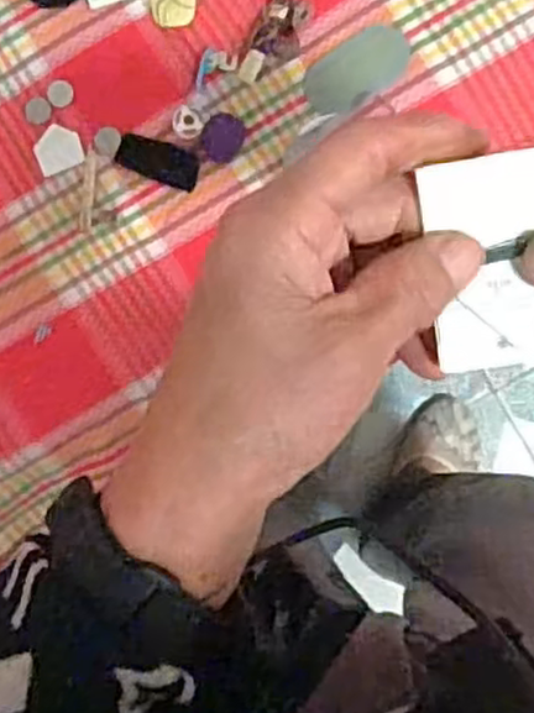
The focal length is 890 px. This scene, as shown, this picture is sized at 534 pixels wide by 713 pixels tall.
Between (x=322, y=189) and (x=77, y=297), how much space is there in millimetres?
368

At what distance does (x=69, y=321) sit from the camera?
23.52 inches

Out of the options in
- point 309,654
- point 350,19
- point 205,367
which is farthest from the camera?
point 350,19

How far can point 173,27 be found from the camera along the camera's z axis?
1.943ft

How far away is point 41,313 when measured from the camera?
0.595 m

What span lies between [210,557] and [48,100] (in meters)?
0.424

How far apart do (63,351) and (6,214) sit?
0.103 metres

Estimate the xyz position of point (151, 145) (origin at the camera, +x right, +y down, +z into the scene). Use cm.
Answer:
(-7.9, -14.5, 59.0)

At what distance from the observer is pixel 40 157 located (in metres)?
0.595

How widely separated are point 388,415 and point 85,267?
2.382 ft

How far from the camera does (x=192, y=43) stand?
59.2 centimetres

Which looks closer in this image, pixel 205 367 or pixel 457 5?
pixel 205 367

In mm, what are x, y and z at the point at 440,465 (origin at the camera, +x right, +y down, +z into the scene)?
(221, 137, 1202)

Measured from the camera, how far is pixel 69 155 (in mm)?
593

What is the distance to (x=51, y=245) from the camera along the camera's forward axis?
23.40 inches

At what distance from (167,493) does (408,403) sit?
3.346 ft

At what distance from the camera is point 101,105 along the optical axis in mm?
590

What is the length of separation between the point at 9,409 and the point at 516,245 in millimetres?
415

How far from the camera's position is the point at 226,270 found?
0.256 metres

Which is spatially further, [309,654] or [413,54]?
[413,54]

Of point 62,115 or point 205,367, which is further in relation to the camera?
point 62,115

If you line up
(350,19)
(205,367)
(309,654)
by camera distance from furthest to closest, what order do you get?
(350,19)
(309,654)
(205,367)

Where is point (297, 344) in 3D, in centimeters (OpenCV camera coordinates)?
(0.8, -0.4, 25.6)
